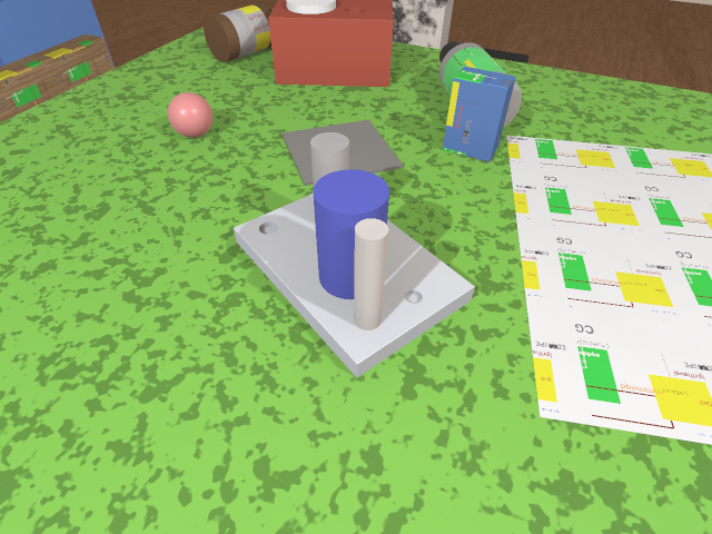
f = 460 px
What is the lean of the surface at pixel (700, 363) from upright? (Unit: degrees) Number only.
90

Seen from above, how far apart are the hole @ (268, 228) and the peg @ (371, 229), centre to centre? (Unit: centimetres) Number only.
11

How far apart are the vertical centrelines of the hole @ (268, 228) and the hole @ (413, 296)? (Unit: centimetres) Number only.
12

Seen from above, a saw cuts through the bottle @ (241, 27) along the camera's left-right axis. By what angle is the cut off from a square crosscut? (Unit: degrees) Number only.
42

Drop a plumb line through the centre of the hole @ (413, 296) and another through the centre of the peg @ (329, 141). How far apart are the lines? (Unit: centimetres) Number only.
9

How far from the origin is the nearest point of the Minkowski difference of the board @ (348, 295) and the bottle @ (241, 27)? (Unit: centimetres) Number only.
30

